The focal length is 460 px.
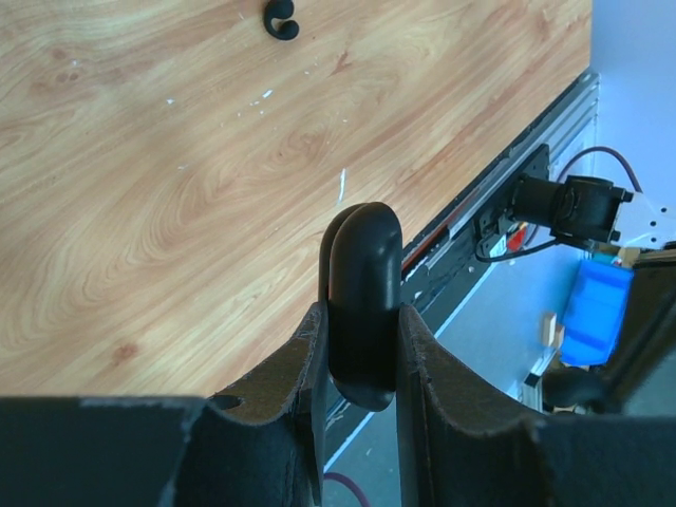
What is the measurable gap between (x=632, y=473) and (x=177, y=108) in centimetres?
29.9

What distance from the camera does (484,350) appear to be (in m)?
0.718

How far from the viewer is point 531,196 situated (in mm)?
598

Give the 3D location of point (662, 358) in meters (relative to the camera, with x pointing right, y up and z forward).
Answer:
(0.107, -0.035, 0.142)

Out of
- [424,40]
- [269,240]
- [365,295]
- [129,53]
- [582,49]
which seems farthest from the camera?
[582,49]

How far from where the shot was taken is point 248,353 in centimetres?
37.8

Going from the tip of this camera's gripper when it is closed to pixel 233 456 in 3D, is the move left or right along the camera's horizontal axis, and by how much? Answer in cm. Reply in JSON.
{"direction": "left", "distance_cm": 2.0}

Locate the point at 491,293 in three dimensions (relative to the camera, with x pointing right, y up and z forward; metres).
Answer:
(0.233, -0.060, 0.678)

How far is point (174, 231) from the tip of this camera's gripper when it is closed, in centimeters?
19.7

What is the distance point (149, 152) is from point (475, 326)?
0.531 metres

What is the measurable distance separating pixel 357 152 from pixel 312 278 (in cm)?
11.7

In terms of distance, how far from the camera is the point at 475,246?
60.0 cm

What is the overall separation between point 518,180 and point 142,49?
506 millimetres

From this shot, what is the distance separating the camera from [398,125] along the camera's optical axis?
0.428m

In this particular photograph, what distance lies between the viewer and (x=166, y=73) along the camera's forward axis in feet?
0.899

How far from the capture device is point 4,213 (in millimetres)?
240

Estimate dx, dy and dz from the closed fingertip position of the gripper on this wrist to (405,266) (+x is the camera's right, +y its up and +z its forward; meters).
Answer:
(0.066, 0.004, 0.357)

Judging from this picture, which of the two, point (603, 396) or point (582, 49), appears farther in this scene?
point (582, 49)

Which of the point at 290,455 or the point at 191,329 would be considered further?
the point at 191,329

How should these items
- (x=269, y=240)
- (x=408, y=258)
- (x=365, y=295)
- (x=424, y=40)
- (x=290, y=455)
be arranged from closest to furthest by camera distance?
1. (x=290, y=455)
2. (x=365, y=295)
3. (x=269, y=240)
4. (x=424, y=40)
5. (x=408, y=258)

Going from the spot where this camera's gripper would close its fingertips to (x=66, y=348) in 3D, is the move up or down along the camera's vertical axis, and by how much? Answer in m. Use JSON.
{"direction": "down", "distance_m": 0.037}

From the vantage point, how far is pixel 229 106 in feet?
1.006

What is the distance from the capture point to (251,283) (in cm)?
36.1

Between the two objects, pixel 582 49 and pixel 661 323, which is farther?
pixel 582 49

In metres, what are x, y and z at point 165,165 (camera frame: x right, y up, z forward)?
(-0.106, 0.054, 0.289)

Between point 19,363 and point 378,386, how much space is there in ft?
0.758

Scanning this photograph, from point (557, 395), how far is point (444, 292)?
0.429 metres
